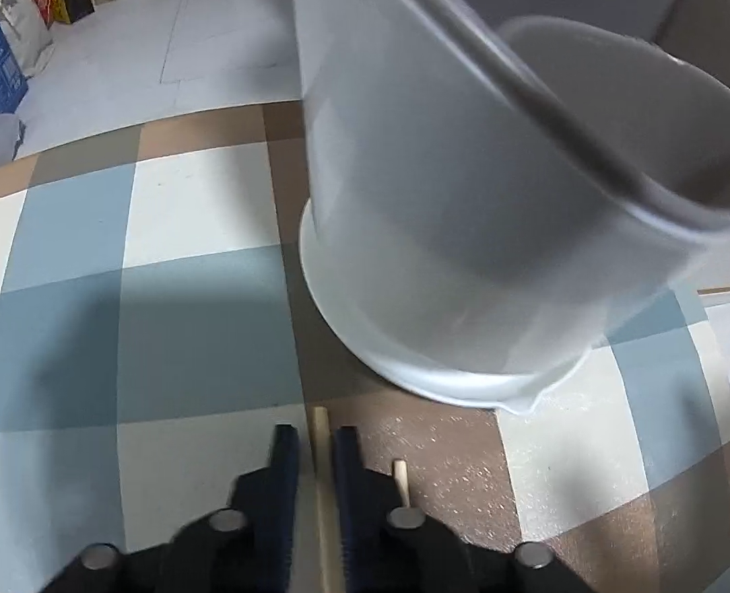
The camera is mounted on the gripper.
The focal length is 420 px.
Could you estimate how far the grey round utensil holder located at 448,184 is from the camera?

Its depth is about 5.6 centimetres.

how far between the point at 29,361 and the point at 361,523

Around 13.6 centimetres, point to point.

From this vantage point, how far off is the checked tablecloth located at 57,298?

Close to 13.2 centimetres.

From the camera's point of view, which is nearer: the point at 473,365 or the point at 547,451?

The point at 473,365, it seems.

